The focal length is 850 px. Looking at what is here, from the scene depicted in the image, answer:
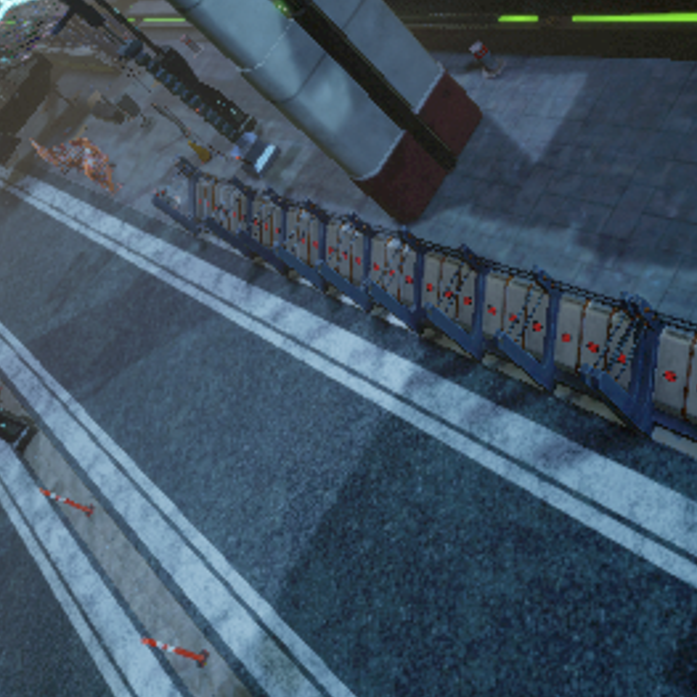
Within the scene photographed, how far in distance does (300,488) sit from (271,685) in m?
2.36

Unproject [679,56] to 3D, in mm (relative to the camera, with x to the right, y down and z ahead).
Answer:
(5076, -4478, 12104)

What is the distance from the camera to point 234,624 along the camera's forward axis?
38.3 feet

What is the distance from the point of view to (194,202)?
55.6 ft

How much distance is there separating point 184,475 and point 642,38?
33.4ft

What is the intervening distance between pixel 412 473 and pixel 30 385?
10.9m

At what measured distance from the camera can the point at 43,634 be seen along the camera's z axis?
14.2 metres

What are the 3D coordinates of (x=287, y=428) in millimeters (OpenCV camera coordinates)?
(-842, 1037, 12751)

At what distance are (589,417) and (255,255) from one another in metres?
7.77

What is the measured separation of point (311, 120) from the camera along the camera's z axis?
1138 centimetres

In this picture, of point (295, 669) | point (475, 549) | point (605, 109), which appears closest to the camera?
point (475, 549)

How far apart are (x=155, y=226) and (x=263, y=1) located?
357 inches

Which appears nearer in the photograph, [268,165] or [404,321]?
[404,321]

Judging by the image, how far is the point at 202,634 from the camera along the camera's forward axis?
39.2 feet

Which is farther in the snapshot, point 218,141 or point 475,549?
point 218,141

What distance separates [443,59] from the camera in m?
14.6

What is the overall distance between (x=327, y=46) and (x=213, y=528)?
22.9ft

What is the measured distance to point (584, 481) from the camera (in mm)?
9221

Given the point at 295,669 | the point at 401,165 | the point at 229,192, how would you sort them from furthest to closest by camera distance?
the point at 229,192 → the point at 401,165 → the point at 295,669

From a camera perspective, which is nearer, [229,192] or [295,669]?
[295,669]

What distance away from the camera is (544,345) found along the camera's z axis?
973 centimetres

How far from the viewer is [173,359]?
15647 millimetres

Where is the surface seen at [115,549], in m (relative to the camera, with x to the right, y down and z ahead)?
(-3.54, 2.94, 14.05)
